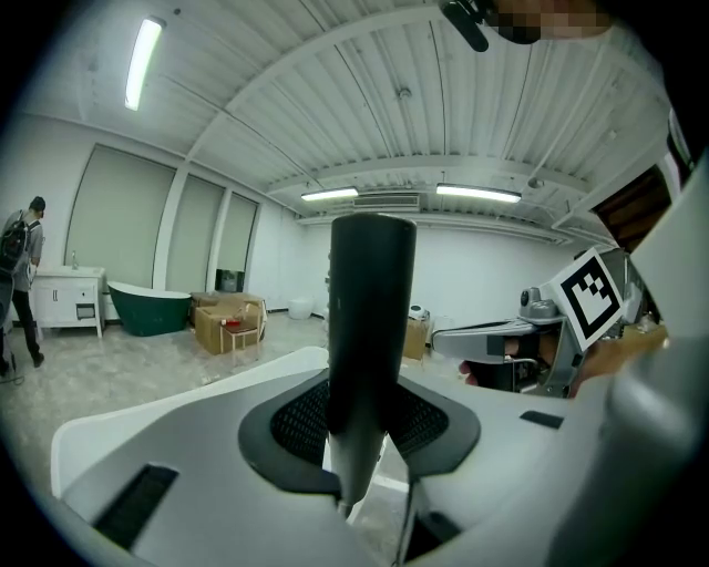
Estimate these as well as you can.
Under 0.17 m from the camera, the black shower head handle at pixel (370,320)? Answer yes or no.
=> yes
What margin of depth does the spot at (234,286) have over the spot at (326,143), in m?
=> I'd say 1.38 m.
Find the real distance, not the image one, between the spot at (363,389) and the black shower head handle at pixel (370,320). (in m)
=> About 0.04 m, straight-line.
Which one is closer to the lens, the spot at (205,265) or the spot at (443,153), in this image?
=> The spot at (443,153), it seems.
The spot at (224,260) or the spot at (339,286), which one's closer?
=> The spot at (339,286) is closer.
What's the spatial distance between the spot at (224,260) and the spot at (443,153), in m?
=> Straight line: 4.23 m.
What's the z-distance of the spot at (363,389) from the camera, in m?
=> 0.07 m, roughly.
